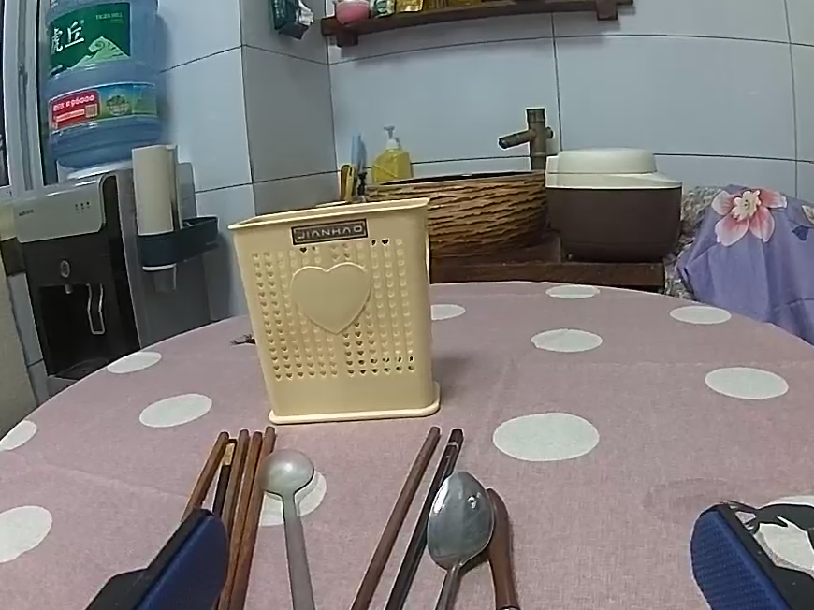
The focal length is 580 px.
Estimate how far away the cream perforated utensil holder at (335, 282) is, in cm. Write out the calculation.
True size: about 13.1 cm
Edges: (251, 317), (430, 306)
Apparent size = sqrt((430 - 251)^2 + (317 - 306)^2) = 179 px
Depth = focal length * true size / apparent size = 580 * 13.1 / 179 = 42.4 cm
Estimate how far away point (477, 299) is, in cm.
74.7
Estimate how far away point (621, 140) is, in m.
1.281
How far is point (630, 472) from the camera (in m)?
0.328
